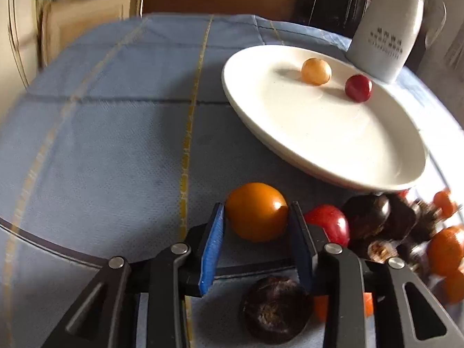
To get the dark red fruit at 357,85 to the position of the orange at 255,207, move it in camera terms 14 cm to the left, 13 cm down and 15 cm back.
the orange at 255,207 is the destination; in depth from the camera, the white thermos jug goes closer
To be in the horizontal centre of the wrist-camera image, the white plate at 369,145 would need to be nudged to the left.
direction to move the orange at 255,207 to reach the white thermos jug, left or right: right
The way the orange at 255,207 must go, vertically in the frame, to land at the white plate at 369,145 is up.
